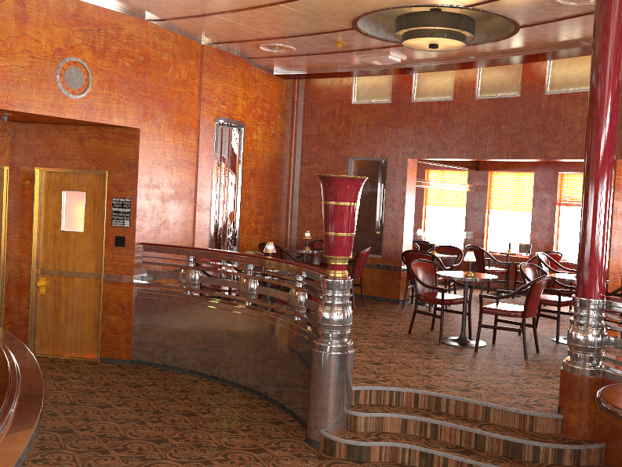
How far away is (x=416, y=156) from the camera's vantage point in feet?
31.6

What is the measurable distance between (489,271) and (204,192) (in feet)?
15.9

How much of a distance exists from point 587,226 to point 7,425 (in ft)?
12.7

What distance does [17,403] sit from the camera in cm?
270

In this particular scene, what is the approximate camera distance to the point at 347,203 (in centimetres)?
511

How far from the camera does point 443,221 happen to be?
436 inches

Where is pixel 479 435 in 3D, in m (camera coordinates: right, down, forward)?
(1.19, 1.43, 4.89)

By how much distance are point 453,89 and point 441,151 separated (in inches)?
33.2

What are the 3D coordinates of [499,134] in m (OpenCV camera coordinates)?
(2.41, -1.26, 8.77)

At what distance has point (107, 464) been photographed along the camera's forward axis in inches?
187

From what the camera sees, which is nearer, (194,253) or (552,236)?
(194,253)

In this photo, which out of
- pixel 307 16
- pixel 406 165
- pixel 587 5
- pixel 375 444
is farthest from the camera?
pixel 406 165

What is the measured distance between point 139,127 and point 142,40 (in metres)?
0.88

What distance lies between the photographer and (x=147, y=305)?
24.0 ft

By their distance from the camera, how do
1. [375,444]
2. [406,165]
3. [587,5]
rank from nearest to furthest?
1. [375,444]
2. [587,5]
3. [406,165]

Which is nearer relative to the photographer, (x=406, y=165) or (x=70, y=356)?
(x=70, y=356)

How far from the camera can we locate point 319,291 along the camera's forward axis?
5.72 metres

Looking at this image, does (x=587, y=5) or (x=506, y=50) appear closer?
(x=587, y=5)

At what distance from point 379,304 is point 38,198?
460cm

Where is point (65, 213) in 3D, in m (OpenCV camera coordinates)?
(-2.60, -0.21, 7.52)

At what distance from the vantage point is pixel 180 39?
7.77m

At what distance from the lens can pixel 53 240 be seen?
24.7 feet

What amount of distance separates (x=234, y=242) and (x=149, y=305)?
2076 millimetres
